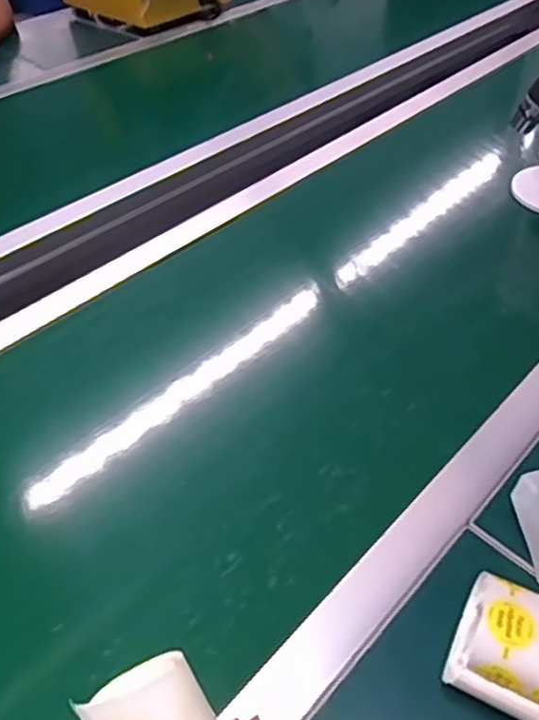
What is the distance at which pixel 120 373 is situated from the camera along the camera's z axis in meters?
1.42

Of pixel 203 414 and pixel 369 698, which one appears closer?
pixel 369 698

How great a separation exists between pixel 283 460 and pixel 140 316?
925 mm

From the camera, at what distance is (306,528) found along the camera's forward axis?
0.52m

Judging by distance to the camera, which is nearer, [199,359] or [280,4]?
[199,359]

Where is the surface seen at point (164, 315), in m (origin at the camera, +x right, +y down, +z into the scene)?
(-0.235, -0.102, 1.452)

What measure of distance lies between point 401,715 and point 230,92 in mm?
1433

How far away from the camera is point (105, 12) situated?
4.481 ft

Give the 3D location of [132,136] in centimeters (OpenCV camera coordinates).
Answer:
(-33.5, -54.7, 154.4)

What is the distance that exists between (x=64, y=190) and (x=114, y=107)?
256 mm

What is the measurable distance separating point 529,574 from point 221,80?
1361 millimetres

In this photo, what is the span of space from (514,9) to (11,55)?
1.15 metres

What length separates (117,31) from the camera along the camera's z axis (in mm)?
1354

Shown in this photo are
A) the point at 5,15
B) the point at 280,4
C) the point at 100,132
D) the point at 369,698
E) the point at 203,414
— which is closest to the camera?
the point at 369,698

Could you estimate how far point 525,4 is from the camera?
4.747ft

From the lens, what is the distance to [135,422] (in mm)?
1328

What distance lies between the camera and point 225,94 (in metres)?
1.54

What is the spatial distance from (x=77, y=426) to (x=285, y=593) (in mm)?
931

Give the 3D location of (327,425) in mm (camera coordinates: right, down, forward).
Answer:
(50, 56, 570)

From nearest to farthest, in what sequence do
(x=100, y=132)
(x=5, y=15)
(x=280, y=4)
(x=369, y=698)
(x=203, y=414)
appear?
(x=369, y=698) → (x=203, y=414) → (x=5, y=15) → (x=100, y=132) → (x=280, y=4)

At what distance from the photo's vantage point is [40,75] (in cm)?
136.0

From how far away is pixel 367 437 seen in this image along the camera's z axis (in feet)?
1.85

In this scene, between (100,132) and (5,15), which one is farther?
(100,132)
